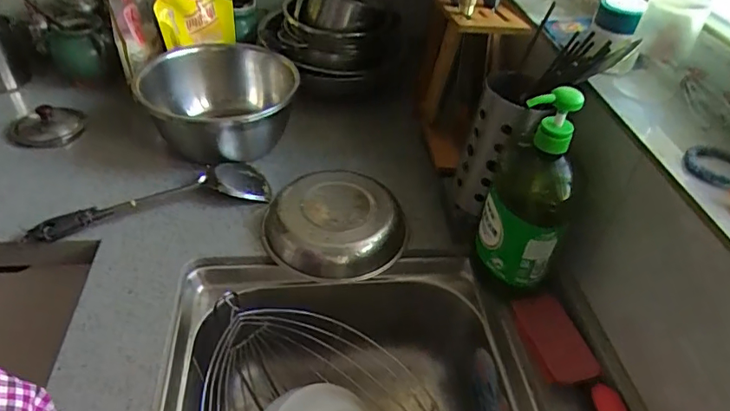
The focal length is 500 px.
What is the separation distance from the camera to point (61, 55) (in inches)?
38.45

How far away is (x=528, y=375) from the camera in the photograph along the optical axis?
610 millimetres

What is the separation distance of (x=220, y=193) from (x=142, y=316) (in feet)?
0.706

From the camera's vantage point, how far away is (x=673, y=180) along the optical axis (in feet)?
1.556

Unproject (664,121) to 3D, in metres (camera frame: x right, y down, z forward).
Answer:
(0.335, -0.094, 0.564)

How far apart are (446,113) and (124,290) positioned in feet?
1.873

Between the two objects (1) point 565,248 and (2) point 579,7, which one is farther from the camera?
(2) point 579,7

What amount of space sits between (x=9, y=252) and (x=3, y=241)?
0.017 meters

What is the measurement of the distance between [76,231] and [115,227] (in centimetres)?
4.8

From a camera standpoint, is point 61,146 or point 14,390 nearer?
point 14,390

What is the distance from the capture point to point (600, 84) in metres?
0.601

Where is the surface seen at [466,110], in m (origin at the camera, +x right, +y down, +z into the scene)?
(0.178, -0.166, 0.882)

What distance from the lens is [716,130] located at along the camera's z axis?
0.510 m

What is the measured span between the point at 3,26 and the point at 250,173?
63.6 cm

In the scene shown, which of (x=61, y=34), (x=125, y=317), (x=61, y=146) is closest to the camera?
(x=125, y=317)

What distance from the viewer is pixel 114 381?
0.525m

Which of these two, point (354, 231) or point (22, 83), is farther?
point (22, 83)

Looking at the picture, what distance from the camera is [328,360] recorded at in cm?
71.9

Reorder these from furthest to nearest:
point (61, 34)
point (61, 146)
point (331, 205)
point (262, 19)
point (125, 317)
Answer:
1. point (262, 19)
2. point (61, 34)
3. point (61, 146)
4. point (331, 205)
5. point (125, 317)

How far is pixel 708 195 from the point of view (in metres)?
0.443

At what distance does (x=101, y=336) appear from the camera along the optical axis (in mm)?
570

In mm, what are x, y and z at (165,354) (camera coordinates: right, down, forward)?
(-225, 167, 568)

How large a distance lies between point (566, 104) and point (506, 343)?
312 mm
